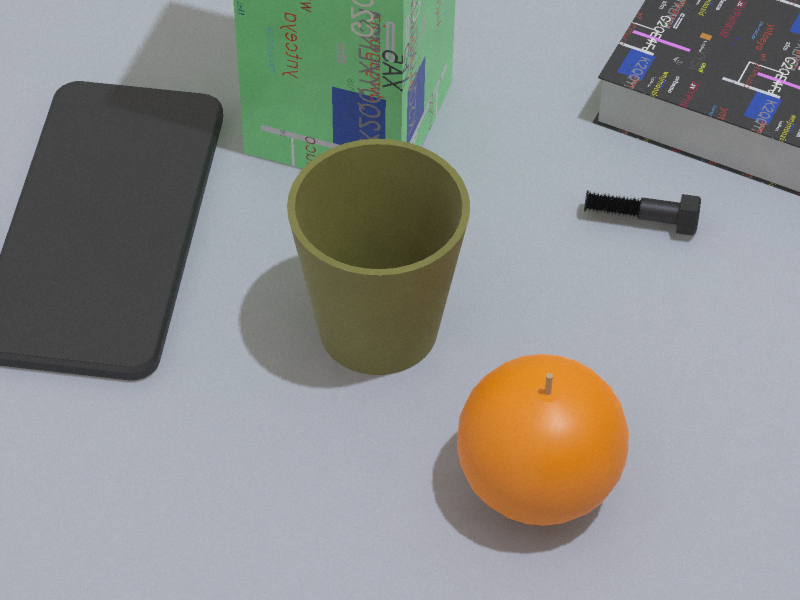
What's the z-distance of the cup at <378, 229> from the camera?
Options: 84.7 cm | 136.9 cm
84.7 cm
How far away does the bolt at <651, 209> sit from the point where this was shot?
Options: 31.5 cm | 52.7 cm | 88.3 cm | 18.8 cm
88.3 cm
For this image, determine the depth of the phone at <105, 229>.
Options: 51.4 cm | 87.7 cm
87.7 cm
